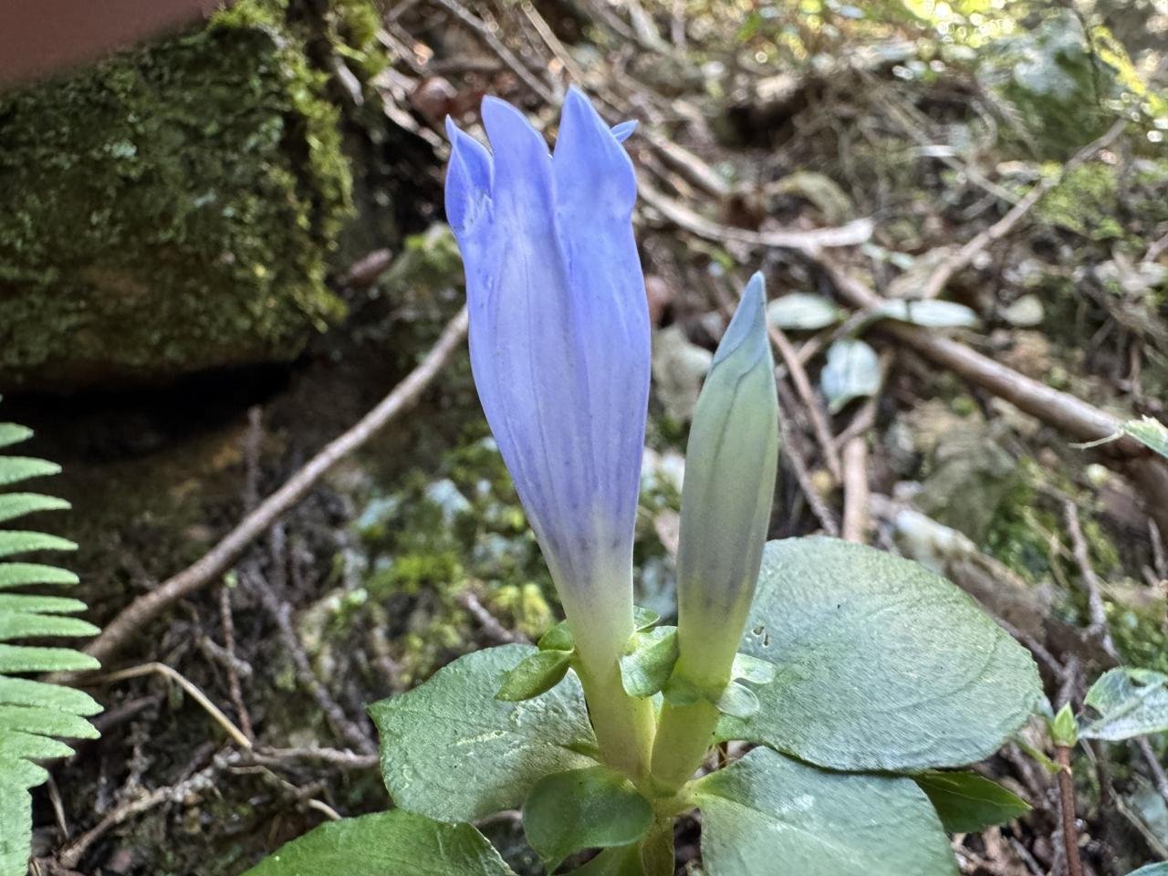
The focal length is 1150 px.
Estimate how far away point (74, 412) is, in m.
0.166
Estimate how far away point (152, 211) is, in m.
0.150
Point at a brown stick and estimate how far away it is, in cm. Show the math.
Pixel: (278, 500)
Opposite edges: (92, 654), (464, 336)
Apparent size = sqrt((464 - 92)**2 + (654 - 336)**2) = 489 px
Actual size ~ 6.5 cm
Distance from the camera = focal length * actual size / apparent size = 1150 * 6.5 / 489 = 15.3 cm
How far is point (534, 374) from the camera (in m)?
0.091
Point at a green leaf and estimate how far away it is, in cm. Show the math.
Pixel: (877, 662)
Opposite edges: (751, 618), (1027, 716)
Apparent size = sqrt((1027 - 751)**2 + (716 - 618)**2) = 293 px
Actual size ~ 2.6 cm
Distance from the camera = focal length * actual size / apparent size = 1150 * 2.6 / 293 = 10.2 cm
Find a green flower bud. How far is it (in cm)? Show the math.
Pixel: (726, 495)
Opposite edges: (702, 683), (758, 274)
Apparent size = sqrt((758 - 702)**2 + (683 - 274)**2) = 413 px
Actual size ~ 3.2 cm
Distance from the camera = focal length * actual size / apparent size = 1150 * 3.2 / 413 = 8.9 cm
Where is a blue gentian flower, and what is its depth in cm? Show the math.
Pixel: (558, 346)
Opposite edges: (512, 108), (600, 738)
Apparent size = sqrt((600 - 512)**2 + (738 - 108)**2) = 636 px
Actual size ~ 5.0 cm
Distance from the camera = focal length * actual size / apparent size = 1150 * 5.0 / 636 = 9.0 cm
